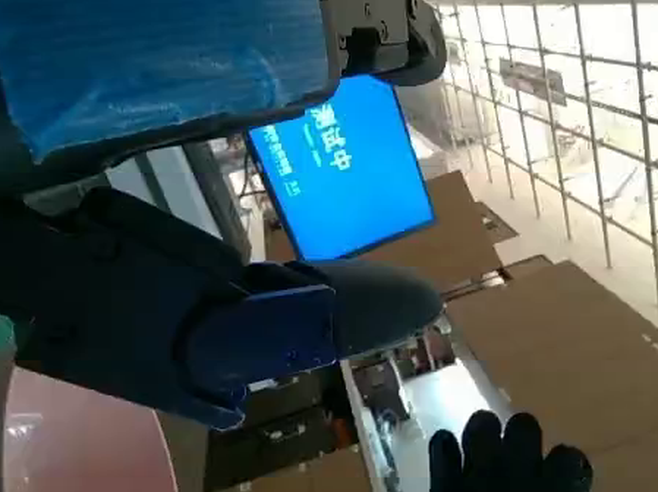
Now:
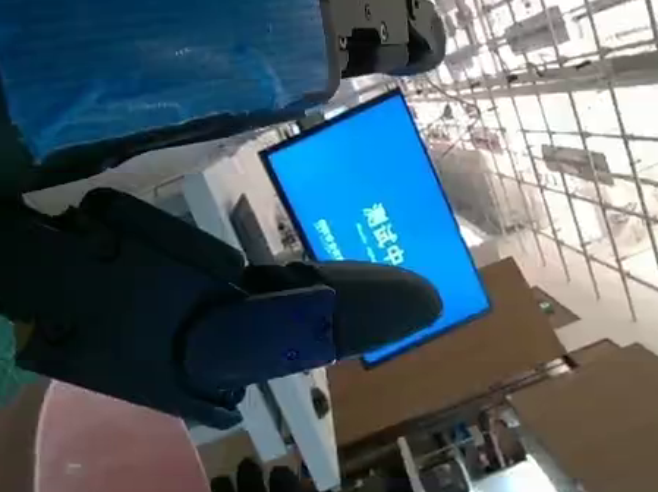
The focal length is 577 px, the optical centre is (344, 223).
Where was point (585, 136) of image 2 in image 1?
[544, 53]
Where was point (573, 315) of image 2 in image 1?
[513, 231]
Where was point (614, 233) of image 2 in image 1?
[561, 154]
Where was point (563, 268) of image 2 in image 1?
[508, 185]
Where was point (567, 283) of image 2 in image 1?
[511, 200]
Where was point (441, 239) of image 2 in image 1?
[391, 147]
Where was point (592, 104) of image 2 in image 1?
[555, 20]
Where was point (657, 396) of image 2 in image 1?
[581, 310]
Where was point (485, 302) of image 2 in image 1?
[430, 214]
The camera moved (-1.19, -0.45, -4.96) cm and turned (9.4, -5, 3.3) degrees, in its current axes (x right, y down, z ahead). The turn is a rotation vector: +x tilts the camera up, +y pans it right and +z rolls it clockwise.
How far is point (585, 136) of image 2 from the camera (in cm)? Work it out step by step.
Match in image 1: (544, 53)
Lens distortion: small
Without the rotation = (544, 53) rotated by (-9.4, 5, -3.3) degrees = (586, 136)
Shift in x = 586 - 585 = 1 px, too small to triangulate
Depth by eye: about 438.7 cm
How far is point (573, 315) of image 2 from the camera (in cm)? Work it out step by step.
Match in image 1: (513, 231)
Lens distortion: small
Without the rotation = (513, 231) rotated by (-9.4, 5, -3.3) degrees = (575, 317)
Shift in x = 575 - 573 = 2 px, too small to triangulate
Depth by eye: about 483.0 cm
